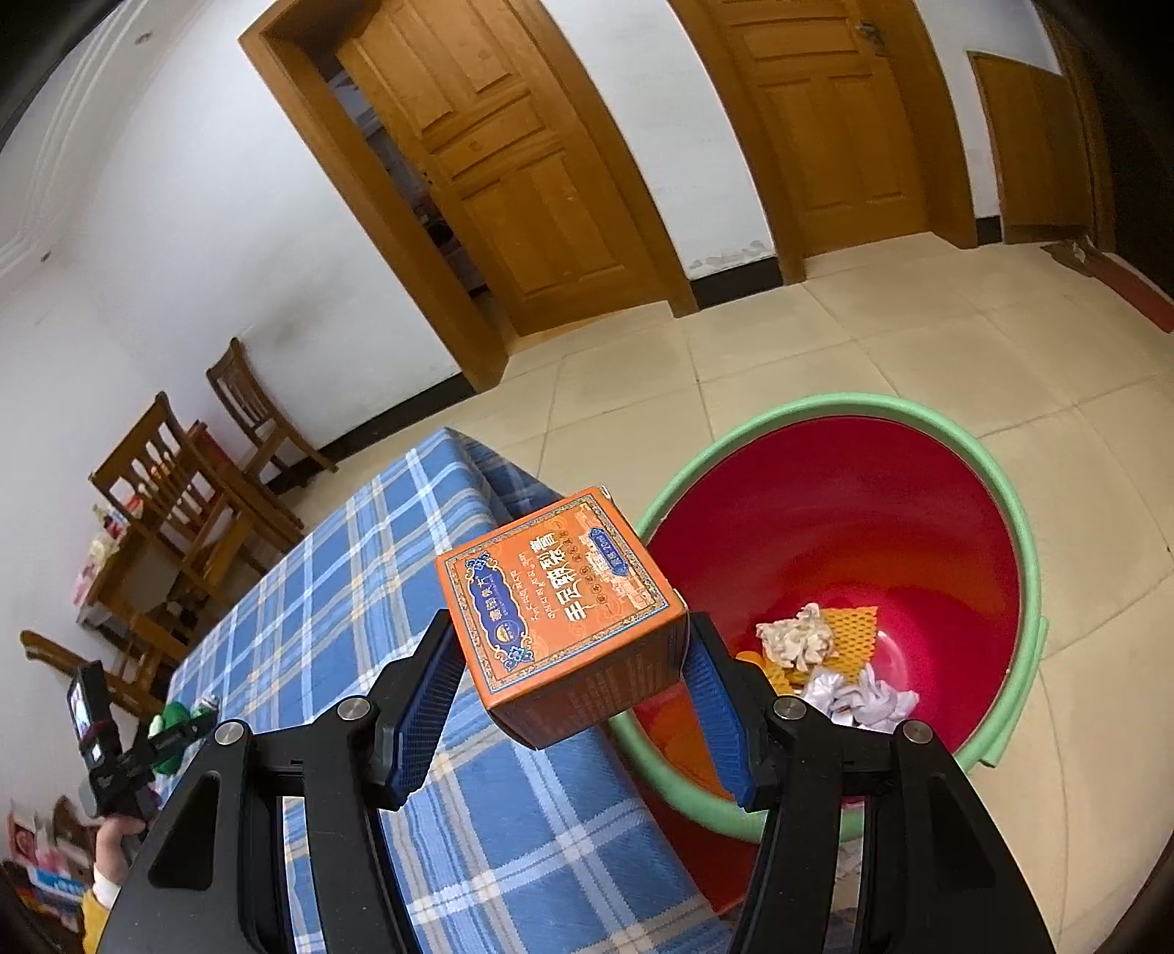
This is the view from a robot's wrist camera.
Query: If each half of the frame held a separate inventory, which half's inventory, left or right, would be missing the wad?
Result: left
Query: Seen through the front of a slide of this image, which side holds the wad, right or left?
Result: right
